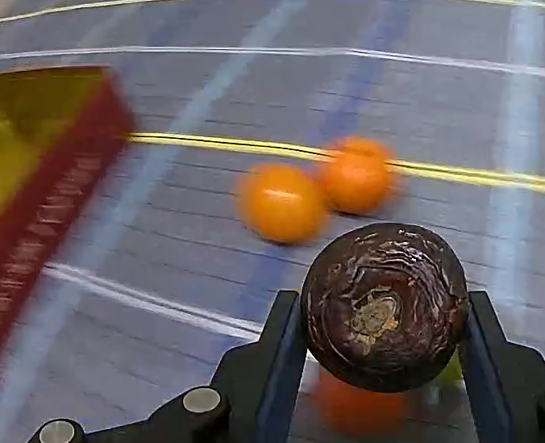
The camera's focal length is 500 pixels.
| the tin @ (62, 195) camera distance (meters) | 0.27 |
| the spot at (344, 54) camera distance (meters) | 0.33 |
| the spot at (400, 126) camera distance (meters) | 0.27 |
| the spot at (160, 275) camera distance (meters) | 0.24 |
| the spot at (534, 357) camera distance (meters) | 0.08 |
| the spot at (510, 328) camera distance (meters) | 0.18 |
